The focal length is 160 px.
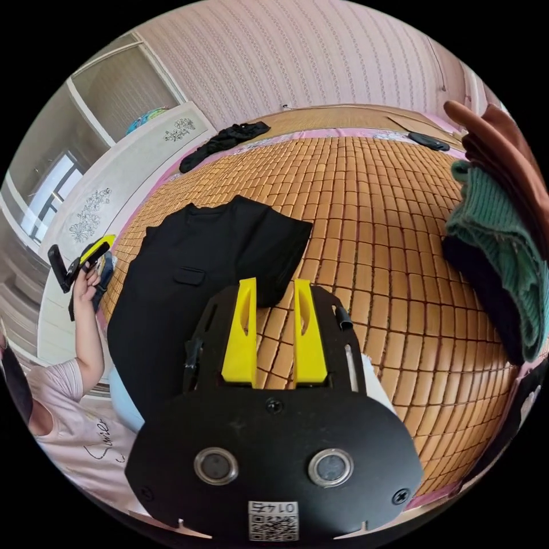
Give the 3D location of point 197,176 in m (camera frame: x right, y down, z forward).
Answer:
(-0.421, -0.581, 0.746)

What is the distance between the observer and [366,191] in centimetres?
31.1

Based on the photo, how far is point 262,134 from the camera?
2.680 feet

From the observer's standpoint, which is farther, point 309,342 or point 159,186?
point 159,186

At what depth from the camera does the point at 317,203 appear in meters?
0.341

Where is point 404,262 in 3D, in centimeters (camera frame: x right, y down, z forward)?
(22.6, -2.9, 22.1)

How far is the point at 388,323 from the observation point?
0.625 feet

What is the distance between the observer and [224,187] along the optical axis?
541mm

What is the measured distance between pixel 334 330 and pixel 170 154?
80.44 inches

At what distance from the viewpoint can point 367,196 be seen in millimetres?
304

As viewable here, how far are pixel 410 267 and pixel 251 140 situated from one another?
1.114 m

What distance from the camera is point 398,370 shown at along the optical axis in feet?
0.519

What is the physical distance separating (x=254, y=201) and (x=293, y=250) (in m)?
0.195

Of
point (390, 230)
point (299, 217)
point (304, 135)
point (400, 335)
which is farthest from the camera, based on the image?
point (304, 135)

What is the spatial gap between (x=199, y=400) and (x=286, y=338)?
0.201m

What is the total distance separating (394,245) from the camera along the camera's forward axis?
24.0 centimetres

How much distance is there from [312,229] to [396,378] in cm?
29.7

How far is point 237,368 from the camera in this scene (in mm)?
61

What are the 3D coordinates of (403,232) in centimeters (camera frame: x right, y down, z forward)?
(25.4, -9.1, 24.4)

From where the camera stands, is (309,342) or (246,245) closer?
(309,342)

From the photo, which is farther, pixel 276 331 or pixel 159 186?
pixel 159 186

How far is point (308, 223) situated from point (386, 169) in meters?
0.323

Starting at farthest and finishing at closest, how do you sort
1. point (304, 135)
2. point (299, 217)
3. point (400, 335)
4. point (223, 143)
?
point (223, 143)
point (304, 135)
point (299, 217)
point (400, 335)
